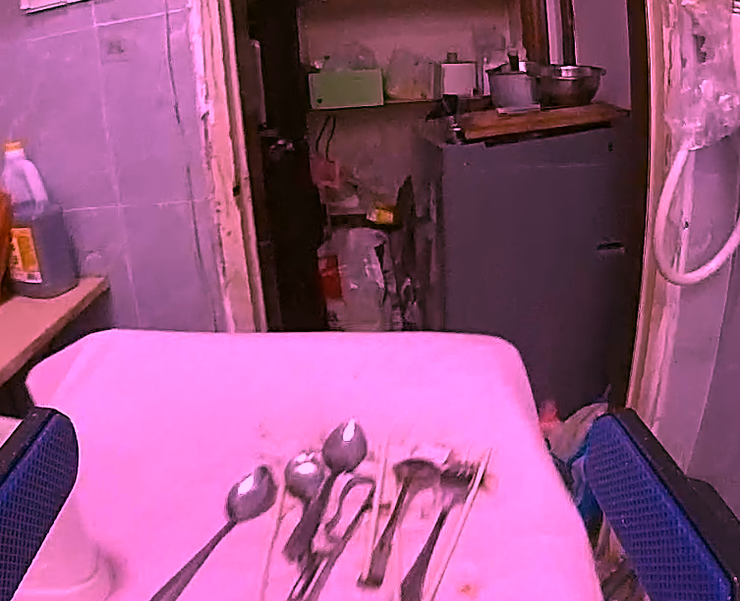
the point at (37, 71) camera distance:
83 cm
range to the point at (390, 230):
202 cm
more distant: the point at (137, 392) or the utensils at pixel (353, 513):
the point at (137, 392)
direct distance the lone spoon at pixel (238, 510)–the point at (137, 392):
21 cm
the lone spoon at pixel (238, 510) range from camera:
46 cm
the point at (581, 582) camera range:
37 cm
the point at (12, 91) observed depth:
84 cm
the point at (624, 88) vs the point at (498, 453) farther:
the point at (624, 88)
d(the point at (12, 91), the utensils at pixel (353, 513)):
87 cm
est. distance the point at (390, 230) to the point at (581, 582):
170 cm
